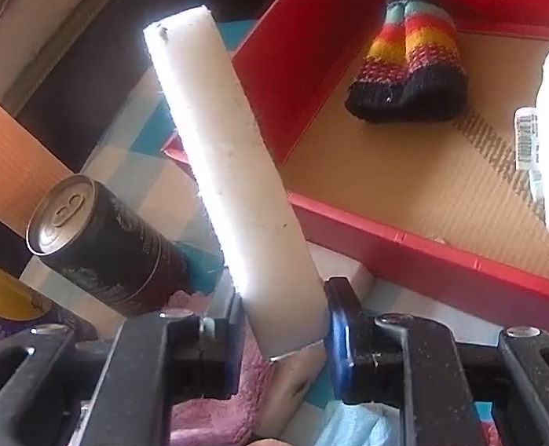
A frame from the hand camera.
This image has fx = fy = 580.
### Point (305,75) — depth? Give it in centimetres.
Approx. 37.1 centimetres.

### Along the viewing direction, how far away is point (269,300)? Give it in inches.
Approx. 4.7 inches.

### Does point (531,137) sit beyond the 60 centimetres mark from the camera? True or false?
False.

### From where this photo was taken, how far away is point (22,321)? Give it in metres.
Approx. 0.305 metres.

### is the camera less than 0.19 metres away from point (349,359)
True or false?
True.

